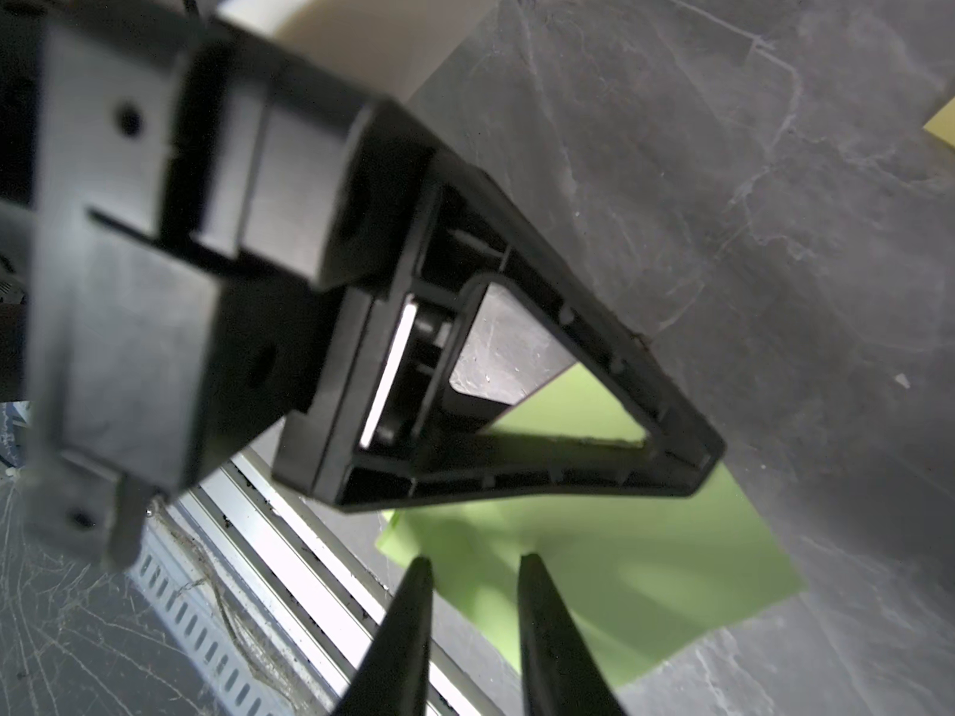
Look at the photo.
the green page horizontal side vs hand: Right.
the green page camera distance: 0.097 metres.
